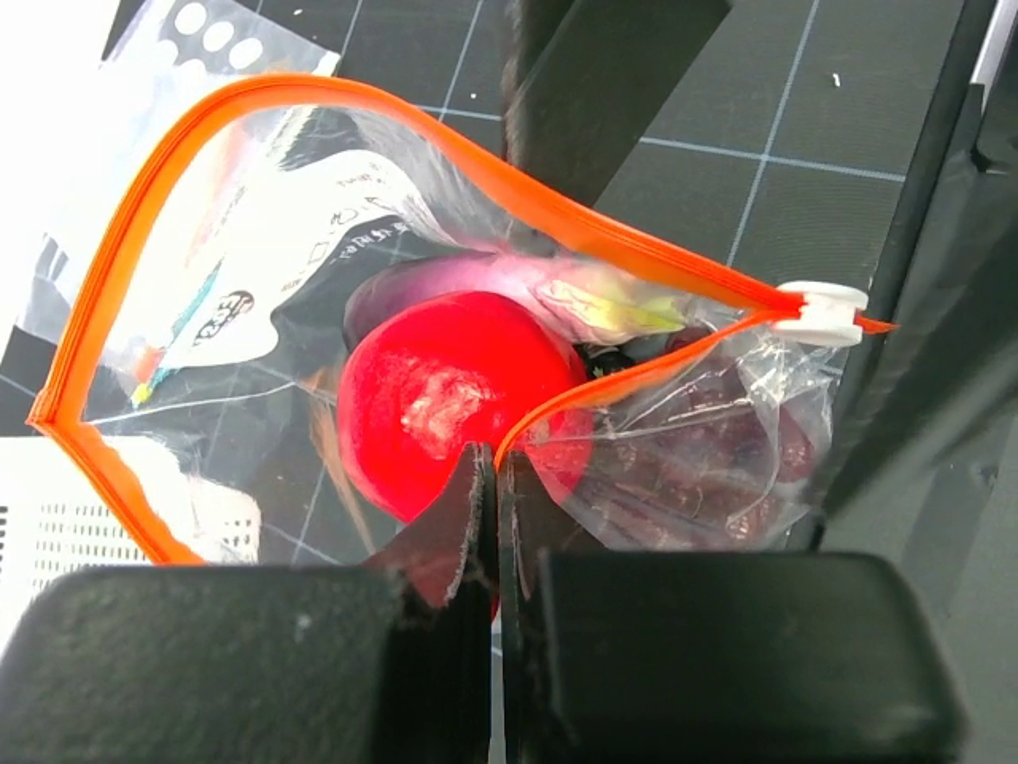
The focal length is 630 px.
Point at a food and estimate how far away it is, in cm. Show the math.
Pixel: (454, 370)
Edge pixels: (344, 464), (529, 315)
Span in the image = sqrt((529 - 344)**2 + (464 - 315)**2) = 238 px
Actual span ~ 6.3 cm
Depth = focal length * actual span / span in the image = 630 * 6.3 / 238 = 16.7 cm
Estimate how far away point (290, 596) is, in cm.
3.3
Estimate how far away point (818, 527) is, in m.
0.31
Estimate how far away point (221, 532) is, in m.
0.42
